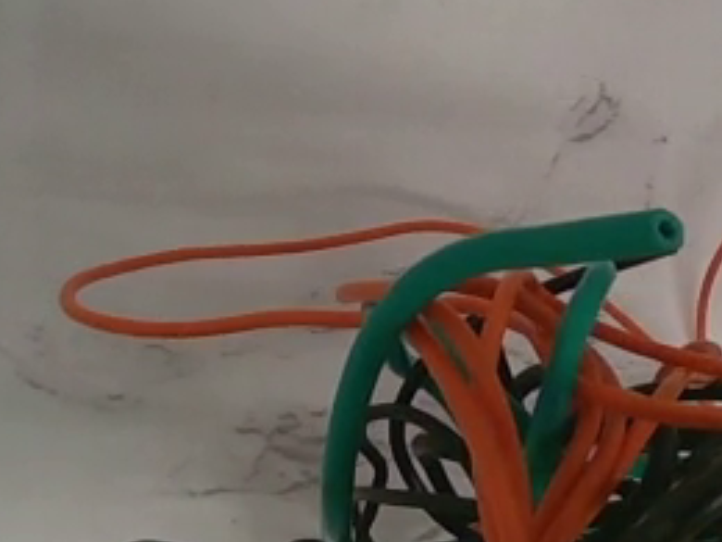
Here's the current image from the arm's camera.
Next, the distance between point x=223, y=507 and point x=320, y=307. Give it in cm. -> 3.6
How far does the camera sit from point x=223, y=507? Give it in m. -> 0.179
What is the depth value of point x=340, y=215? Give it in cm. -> 18.9
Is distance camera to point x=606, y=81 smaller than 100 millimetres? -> Nope.
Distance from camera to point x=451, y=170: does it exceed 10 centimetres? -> Yep.
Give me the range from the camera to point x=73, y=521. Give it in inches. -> 6.8
